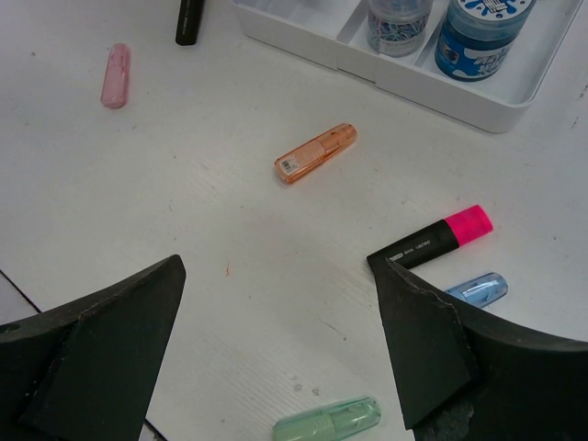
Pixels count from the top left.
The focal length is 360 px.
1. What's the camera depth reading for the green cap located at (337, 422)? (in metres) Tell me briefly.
About 0.272 m from the camera.
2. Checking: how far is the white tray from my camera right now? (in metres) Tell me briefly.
0.344 m, roughly.
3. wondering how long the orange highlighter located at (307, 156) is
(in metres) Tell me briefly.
Around 0.084 m, longest side.
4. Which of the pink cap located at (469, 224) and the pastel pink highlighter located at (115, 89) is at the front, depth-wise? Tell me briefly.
I'd say the pink cap.
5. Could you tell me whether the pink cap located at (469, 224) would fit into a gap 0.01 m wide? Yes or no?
No
